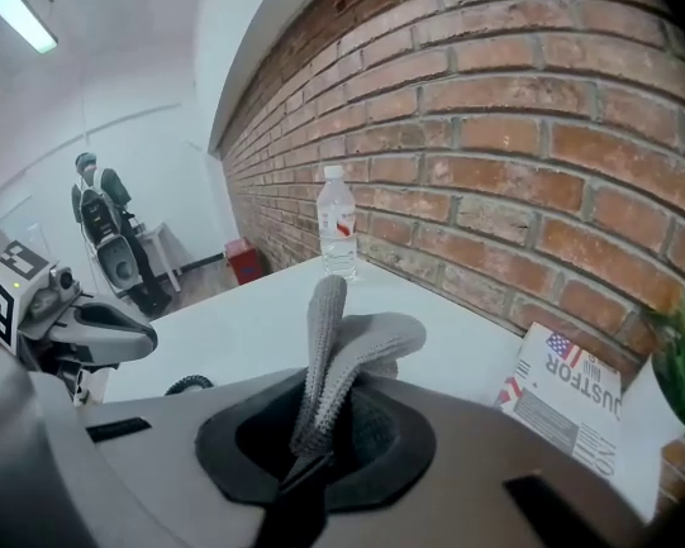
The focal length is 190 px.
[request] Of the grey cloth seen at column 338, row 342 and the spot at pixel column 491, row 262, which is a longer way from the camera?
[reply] The spot at pixel column 491, row 262.
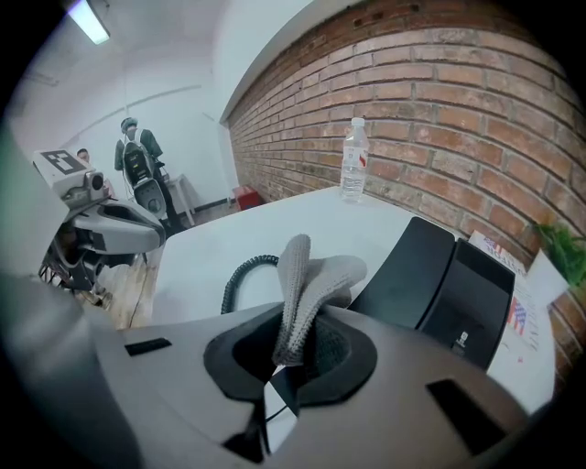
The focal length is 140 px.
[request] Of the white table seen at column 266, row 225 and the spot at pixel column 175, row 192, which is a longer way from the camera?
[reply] The spot at pixel column 175, row 192.
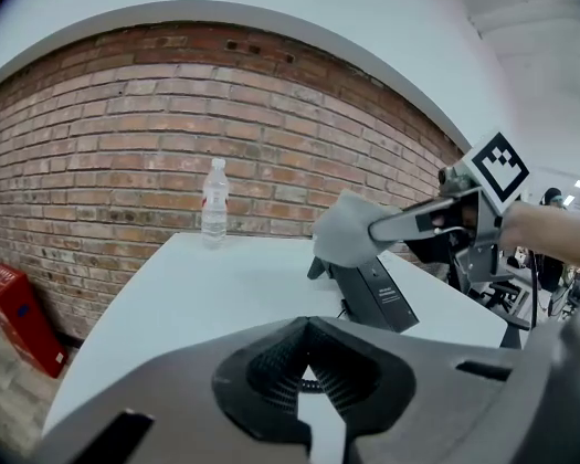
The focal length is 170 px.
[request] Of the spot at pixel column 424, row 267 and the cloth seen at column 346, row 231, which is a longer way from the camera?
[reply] The spot at pixel column 424, row 267.
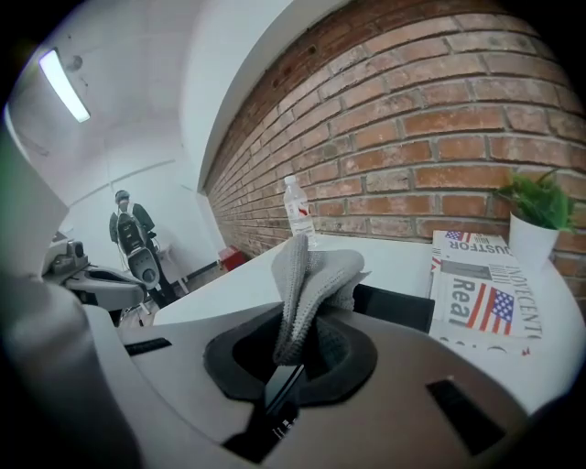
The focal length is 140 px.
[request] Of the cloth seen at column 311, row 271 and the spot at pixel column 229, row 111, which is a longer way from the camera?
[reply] The spot at pixel column 229, row 111.
